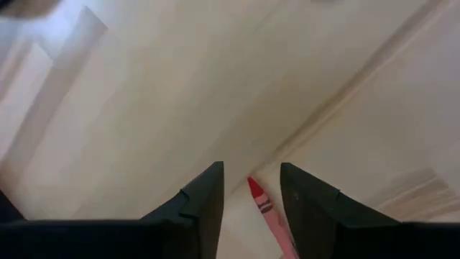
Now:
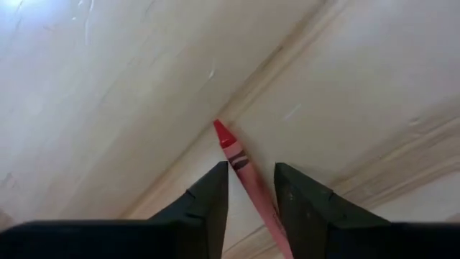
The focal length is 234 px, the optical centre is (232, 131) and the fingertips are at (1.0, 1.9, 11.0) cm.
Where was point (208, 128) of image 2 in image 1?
[242, 183]
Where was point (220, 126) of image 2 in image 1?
[252, 182]
